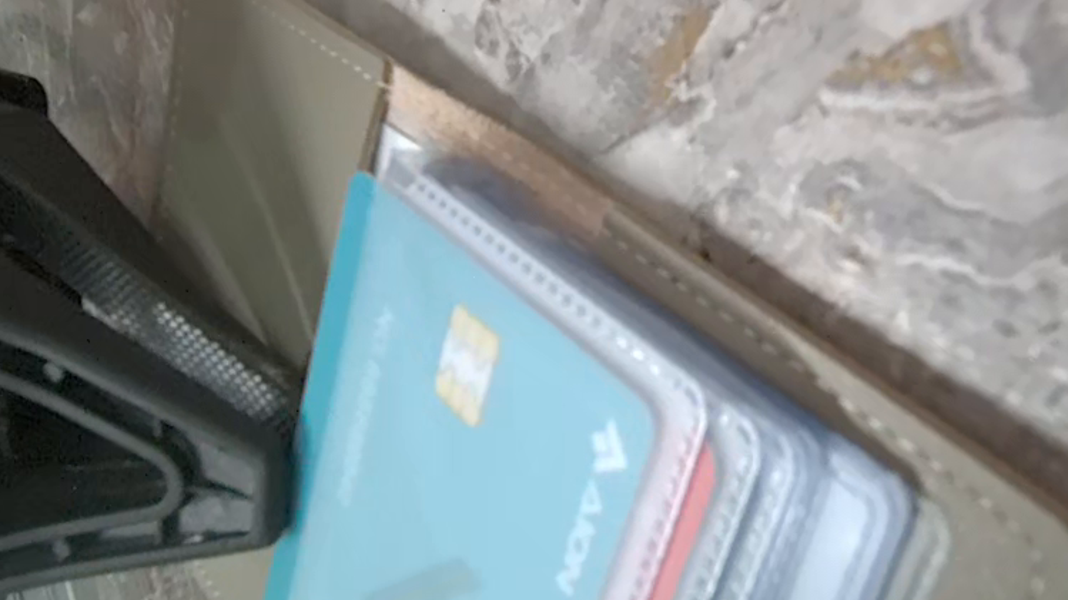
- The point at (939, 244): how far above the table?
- ~0.0 centimetres
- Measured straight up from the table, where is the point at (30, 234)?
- ~3.5 centimetres
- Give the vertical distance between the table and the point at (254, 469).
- ~2.1 centimetres
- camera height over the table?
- ~8.0 centimetres
